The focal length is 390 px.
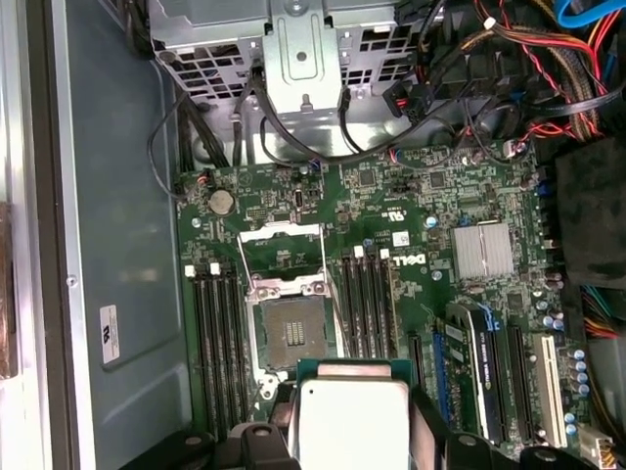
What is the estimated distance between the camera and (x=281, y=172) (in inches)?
12.89

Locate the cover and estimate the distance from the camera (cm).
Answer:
(281, 258), 32.3 cm

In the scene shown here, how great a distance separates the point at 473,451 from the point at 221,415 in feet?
0.85

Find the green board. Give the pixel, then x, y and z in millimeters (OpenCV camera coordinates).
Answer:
(429, 206), at (99, -30, 323)

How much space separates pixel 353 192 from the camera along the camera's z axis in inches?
12.79

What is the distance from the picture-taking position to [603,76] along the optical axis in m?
0.25

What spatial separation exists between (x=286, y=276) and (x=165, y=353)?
0.11m

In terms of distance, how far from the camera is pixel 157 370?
0.883 ft

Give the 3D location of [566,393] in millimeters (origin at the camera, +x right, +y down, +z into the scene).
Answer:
(208, 123, 312)

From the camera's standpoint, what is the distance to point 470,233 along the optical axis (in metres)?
0.31

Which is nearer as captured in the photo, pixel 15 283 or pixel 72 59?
pixel 72 59

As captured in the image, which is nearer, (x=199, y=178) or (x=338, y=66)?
(x=338, y=66)

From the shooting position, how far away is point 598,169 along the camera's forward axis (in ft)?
0.83

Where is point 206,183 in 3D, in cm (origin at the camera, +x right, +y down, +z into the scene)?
(-8.8, -5.0, 32.6)

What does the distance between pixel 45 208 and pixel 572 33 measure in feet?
1.02

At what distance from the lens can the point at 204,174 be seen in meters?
0.31

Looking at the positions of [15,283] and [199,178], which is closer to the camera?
[199,178]

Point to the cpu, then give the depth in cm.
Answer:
[352, 421], 14.3 cm

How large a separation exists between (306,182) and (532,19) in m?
0.19

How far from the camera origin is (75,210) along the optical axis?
17.7 cm
